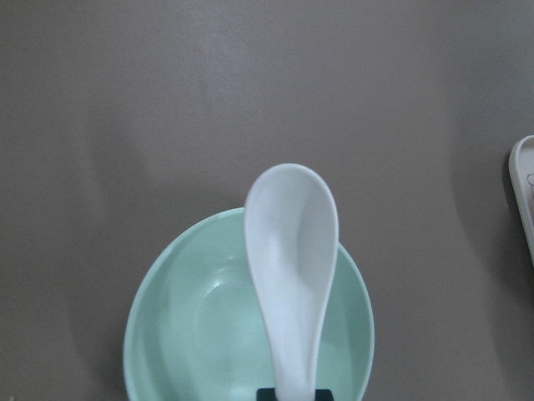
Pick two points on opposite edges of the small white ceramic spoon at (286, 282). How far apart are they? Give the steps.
Physical span: about 3.1 cm
Opposite edges: (254, 282), (331, 282)
Span in pixels = 331 - 254 = 77 px
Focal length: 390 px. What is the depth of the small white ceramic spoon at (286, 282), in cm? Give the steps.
Distance from the camera = focal length * physical span / span in pixels = 390 * 3.1 / 77 = 15.7 cm
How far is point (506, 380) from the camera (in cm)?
32.2
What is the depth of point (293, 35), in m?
0.312
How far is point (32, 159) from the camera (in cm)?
22.6
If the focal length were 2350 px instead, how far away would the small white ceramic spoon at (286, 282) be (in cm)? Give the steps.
Distance from the camera = focal length * physical span / span in pixels = 2350 * 3.1 / 77 = 94.6 cm
